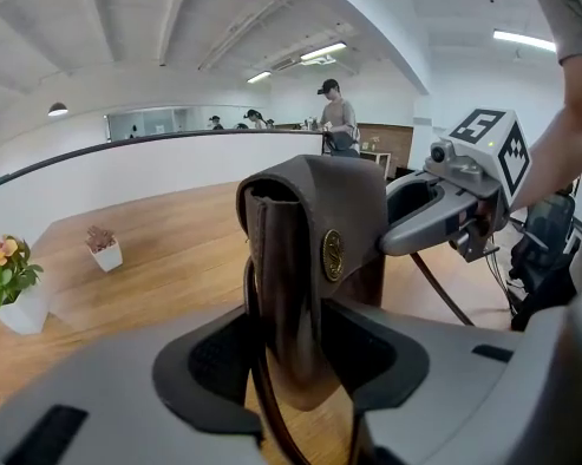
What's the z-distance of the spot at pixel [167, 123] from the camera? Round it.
4.16 meters
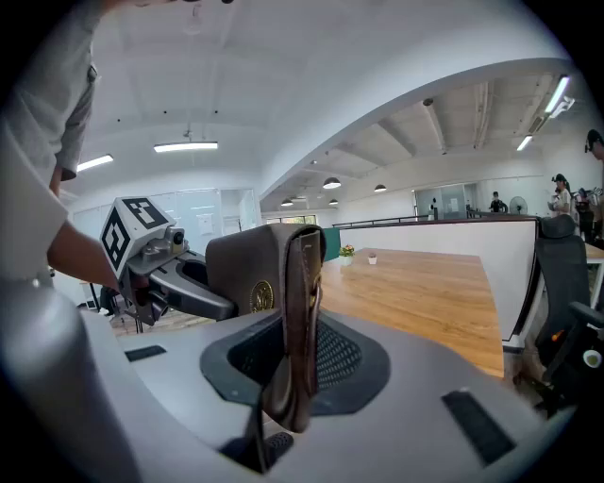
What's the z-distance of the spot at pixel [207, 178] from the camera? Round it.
3.29 meters
